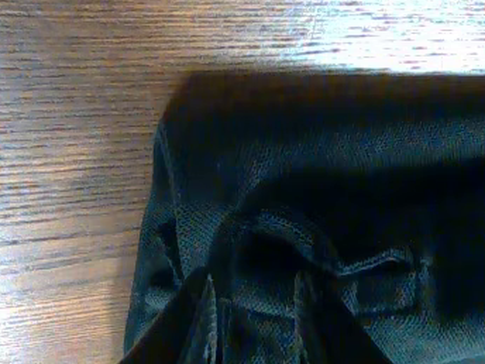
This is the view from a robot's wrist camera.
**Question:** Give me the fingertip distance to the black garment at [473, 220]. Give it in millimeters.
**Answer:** 79 mm from the fingertips.

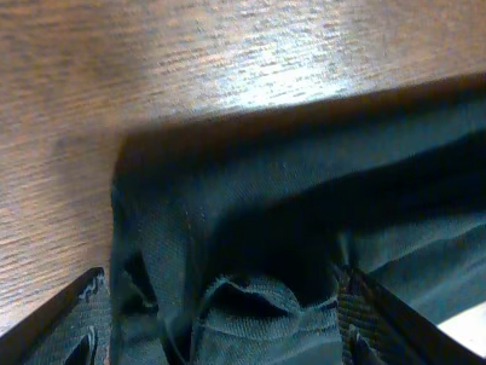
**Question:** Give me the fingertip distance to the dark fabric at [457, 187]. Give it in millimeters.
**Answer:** 125 mm from the fingertips.

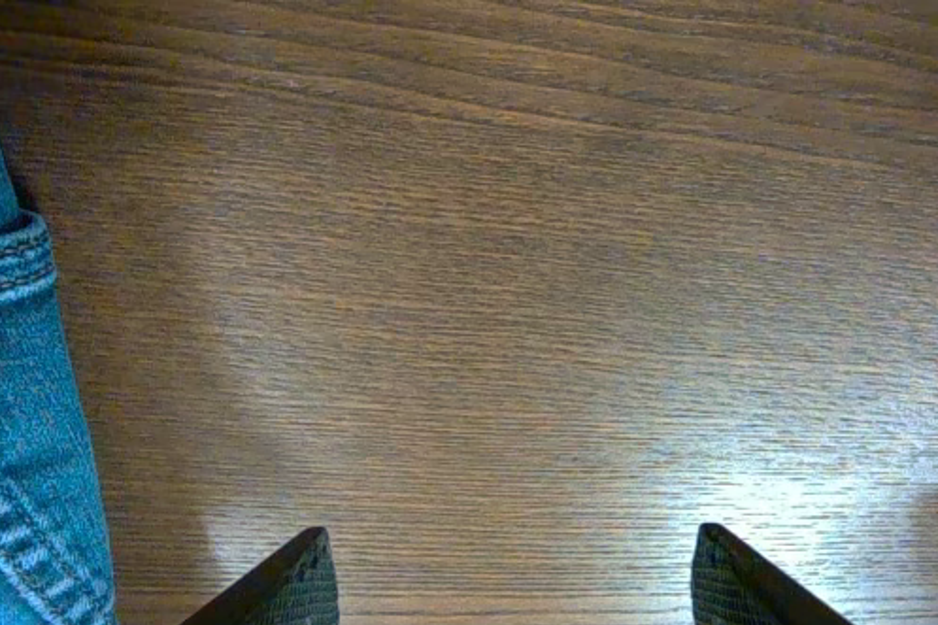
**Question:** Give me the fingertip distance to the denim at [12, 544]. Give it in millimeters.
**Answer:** 126 mm from the fingertips.

